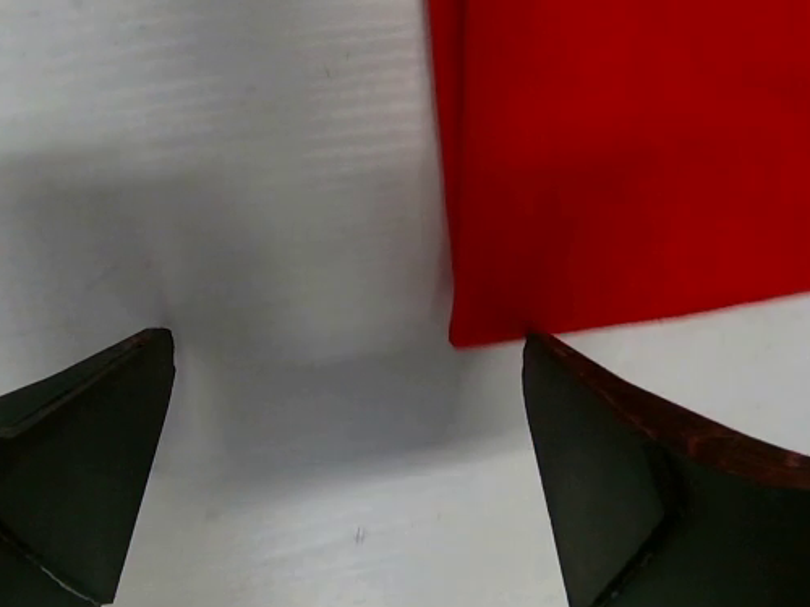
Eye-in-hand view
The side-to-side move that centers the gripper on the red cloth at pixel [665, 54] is 6.9 centimetres to the right.
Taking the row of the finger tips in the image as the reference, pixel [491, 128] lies above it.
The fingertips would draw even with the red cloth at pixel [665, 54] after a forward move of 4.0 centimetres.
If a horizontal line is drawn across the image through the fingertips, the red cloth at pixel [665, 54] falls above it.
